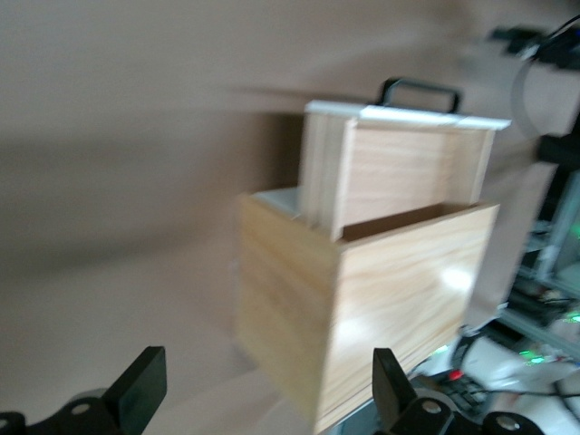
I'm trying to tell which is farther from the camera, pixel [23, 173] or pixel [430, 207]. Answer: Pixel [430, 207].
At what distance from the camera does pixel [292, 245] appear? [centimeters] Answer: 35.4 centimetres.
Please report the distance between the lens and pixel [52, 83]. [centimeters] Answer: 27.1 centimetres.
